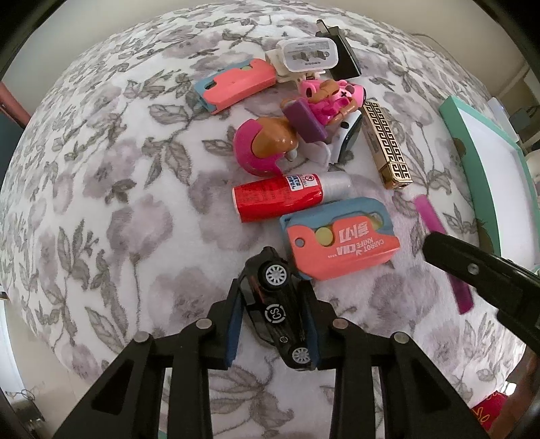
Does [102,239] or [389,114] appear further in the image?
[389,114]

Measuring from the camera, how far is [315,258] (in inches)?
4.22

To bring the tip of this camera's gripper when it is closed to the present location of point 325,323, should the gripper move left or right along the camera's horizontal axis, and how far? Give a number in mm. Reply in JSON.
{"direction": "right", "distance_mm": 25}

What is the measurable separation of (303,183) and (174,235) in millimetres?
91

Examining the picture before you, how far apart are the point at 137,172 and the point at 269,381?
187mm

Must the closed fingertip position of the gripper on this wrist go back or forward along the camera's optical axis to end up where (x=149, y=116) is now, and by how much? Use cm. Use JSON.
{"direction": "forward", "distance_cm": 2.4}

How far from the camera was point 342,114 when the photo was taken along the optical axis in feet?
0.345

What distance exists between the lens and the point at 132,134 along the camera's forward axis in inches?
5.93

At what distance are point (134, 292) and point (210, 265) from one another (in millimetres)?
65

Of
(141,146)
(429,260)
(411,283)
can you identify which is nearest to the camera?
(429,260)

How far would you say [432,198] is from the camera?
14.0cm

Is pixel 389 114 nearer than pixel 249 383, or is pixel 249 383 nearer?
pixel 249 383

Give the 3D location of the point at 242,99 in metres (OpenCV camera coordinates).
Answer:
(-0.023, -0.117, 0.156)

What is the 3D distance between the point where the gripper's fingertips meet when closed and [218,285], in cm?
3.2

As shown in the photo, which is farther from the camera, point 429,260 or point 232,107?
point 232,107

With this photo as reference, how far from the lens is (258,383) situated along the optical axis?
11.2 cm

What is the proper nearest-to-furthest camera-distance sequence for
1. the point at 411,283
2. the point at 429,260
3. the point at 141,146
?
the point at 429,260, the point at 411,283, the point at 141,146

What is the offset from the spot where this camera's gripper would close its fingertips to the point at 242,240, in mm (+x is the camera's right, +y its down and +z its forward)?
(-17, -29, 2)

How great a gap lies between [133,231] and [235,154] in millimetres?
95

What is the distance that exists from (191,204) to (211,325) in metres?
0.088

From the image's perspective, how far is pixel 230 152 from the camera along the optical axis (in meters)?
0.145

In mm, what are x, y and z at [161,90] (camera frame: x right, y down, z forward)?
(-115, -152, 162)

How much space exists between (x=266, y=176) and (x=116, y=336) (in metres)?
0.171

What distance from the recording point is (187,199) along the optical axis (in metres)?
0.138

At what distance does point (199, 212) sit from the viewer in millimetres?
136

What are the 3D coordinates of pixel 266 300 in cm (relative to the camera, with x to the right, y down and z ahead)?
(-0.1, 3.3, 9.8)

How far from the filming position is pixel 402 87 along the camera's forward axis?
0.167m
